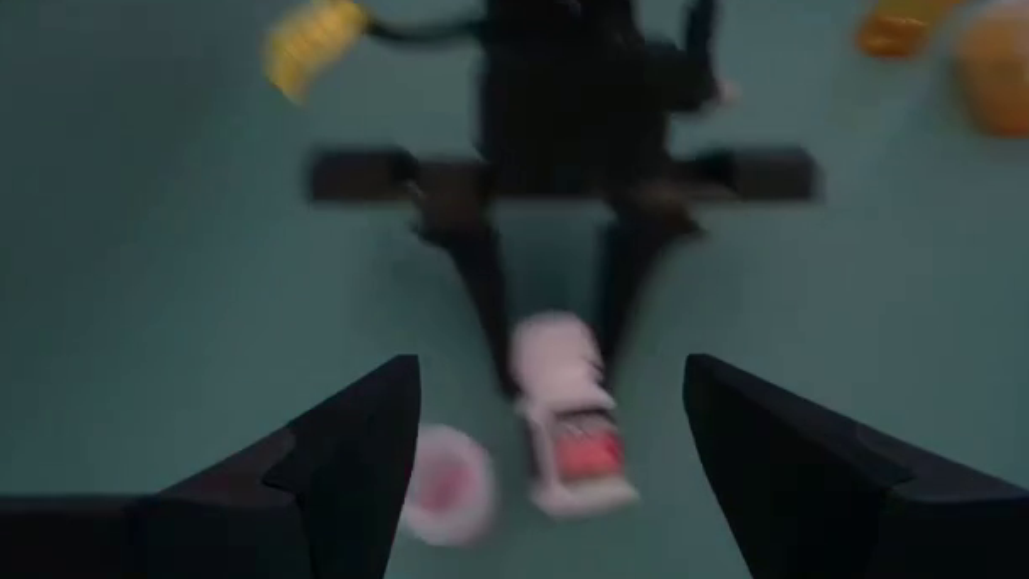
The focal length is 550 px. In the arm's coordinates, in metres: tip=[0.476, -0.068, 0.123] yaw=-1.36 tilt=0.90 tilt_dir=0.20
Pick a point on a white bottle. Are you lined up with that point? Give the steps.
White bottle: pixel (564, 407)
Spot straight below the gripper: (526, 501)
Gap right in the image ~ 0.014 m
Gap up in the image ~ 0.027 m
Image right, in the arm's axes = (cos(yaw), sin(yaw)) = (cos(-1.36), sin(-1.36)) = (0.209, -0.978)
Image up, in the arm's axes = (-sin(yaw), cos(yaw)) = (0.978, 0.209)
Move = gap right * image right + gap up * image up = 0.014 * (0.209, -0.978) + 0.027 * (0.978, 0.209) = (0.029, -0.008) m
Goal = tip + move = (0.476, -0.068) + (0.029, -0.008) = (0.505, -0.076) m
Length of the move = sqrt(0.029**2 + (-0.008)**2) = 0.030 m
Lined up (within 0.02 m)? 0.030 >= 0.02, so no
